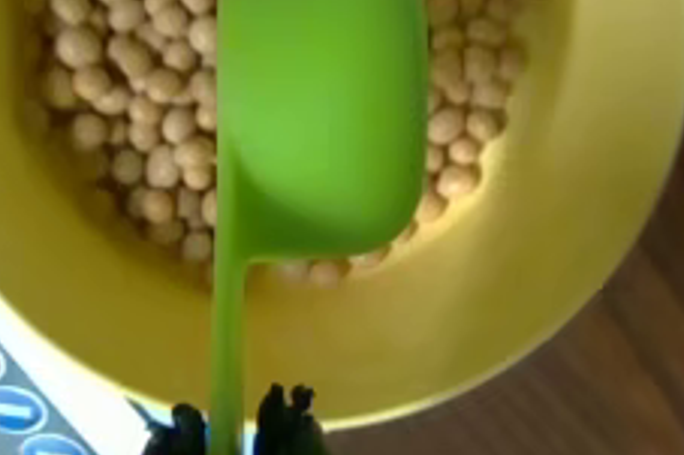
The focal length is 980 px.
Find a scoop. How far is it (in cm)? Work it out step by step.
Pixel: (320, 1)
Edges: (217, 197), (412, 201)
Size in pixels = √((412 - 217)² + (201 - 197)²) = 195 px
Physical size ≈ 2.2 cm
Distance = focal length × physical size / size in pixels = 980 × 2.2 / 195 = 11.1 cm
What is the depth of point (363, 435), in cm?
23.4
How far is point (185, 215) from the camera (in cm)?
18.1
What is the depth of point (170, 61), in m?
0.174
